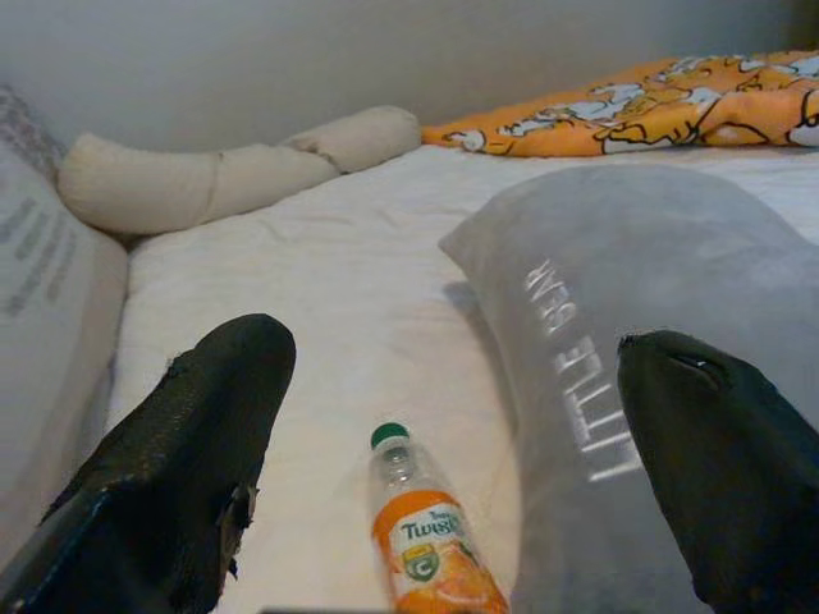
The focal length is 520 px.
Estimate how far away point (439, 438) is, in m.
0.41
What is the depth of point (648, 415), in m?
0.09
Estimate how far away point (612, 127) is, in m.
0.90
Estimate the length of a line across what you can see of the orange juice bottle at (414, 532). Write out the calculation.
Real size ≈ 5.0 cm
Edges: (379, 549), (461, 510)
Size in the image = √((461 − 379)² + (549 − 510)²) = 91 px
